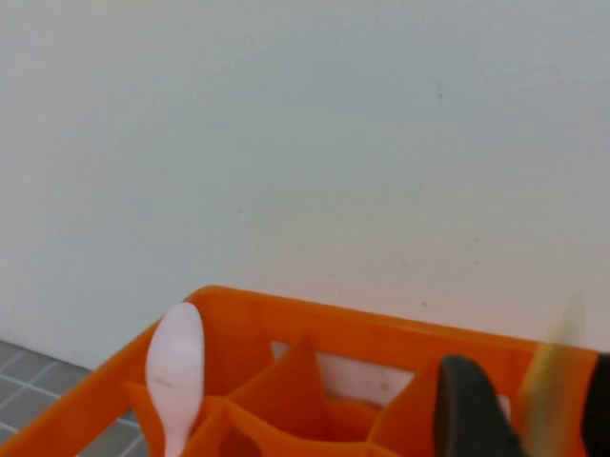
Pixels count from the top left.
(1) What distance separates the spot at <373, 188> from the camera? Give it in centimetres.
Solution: 26.4 cm
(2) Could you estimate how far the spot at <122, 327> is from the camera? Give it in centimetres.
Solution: 41.0 cm
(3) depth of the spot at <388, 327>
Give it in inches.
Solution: 10.8 in
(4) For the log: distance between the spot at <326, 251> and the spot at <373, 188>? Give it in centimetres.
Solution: 4.6 cm
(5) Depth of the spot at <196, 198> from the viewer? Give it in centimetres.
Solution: 31.5 cm
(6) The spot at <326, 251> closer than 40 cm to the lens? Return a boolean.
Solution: True
